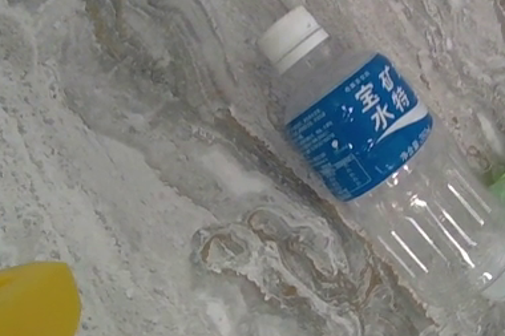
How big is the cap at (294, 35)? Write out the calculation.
Actual span: about 2.9 cm
Edge pixels: (267, 57), (314, 20)
Span in pixels = sqrt((314 - 267)^2 + (57 - 20)^2) = 60 px
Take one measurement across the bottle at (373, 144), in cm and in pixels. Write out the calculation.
Actual span: about 17.5 cm
Edge pixels: (276, 22), (499, 301)
Span in pixels = sqrt((499 - 276)^2 + (301 - 22)^2) = 357 px
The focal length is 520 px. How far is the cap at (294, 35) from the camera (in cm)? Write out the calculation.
Depth = focal length * actual span / span in pixels = 520 * 2.9 / 60 = 25.1 cm
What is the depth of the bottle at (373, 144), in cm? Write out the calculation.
Depth = focal length * actual span / span in pixels = 520 * 17.5 / 357 = 25.5 cm
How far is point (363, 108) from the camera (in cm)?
23.4
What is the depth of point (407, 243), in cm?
24.4
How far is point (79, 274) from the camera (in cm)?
20.4
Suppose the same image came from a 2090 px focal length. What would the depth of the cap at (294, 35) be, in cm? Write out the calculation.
Depth = focal length * actual span / span in pixels = 2090 * 2.9 / 60 = 101.0 cm
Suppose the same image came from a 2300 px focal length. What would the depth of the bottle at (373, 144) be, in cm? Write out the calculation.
Depth = focal length * actual span / span in pixels = 2300 * 17.5 / 357 = 112.7 cm
